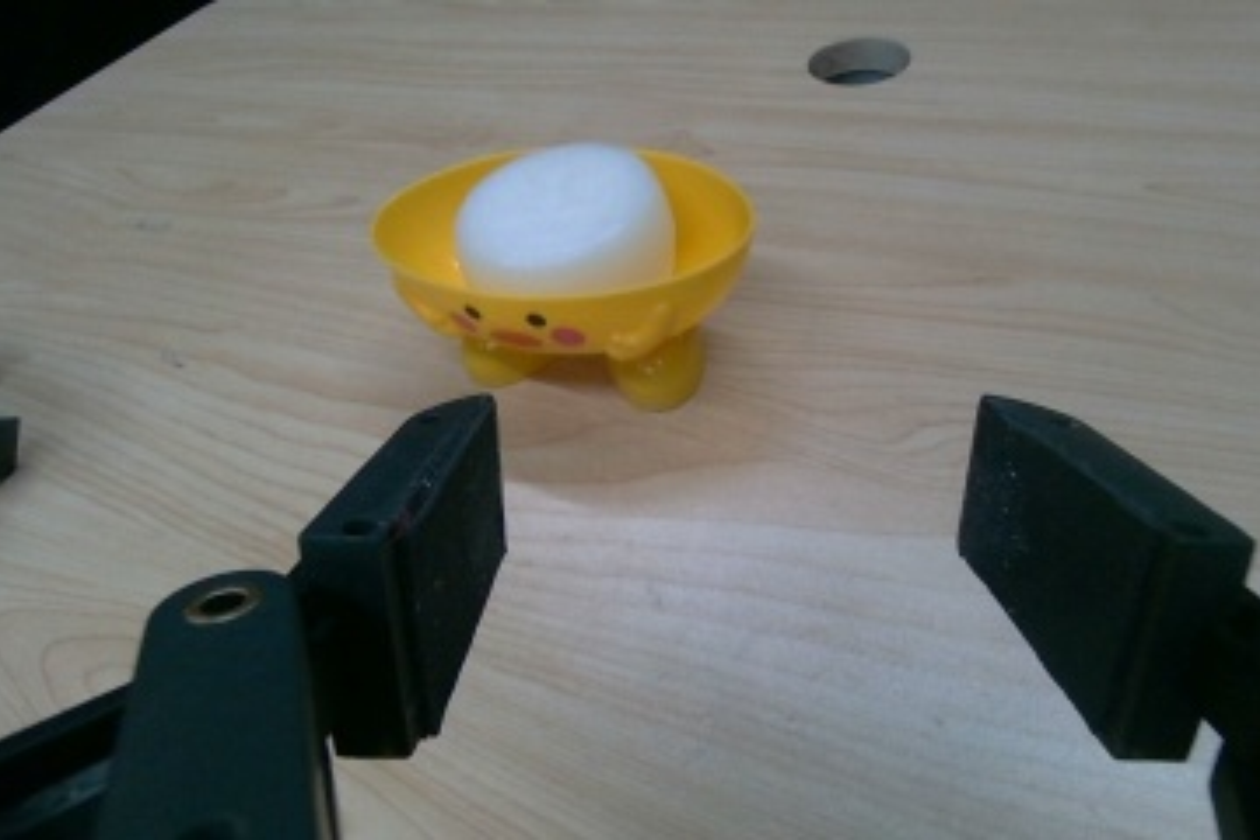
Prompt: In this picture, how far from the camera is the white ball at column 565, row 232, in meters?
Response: 0.213

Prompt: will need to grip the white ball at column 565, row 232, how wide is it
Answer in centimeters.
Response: 6.4

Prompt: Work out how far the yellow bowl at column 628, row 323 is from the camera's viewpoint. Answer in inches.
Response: 8.4

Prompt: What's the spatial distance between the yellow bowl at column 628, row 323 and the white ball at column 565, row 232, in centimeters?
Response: 3.1

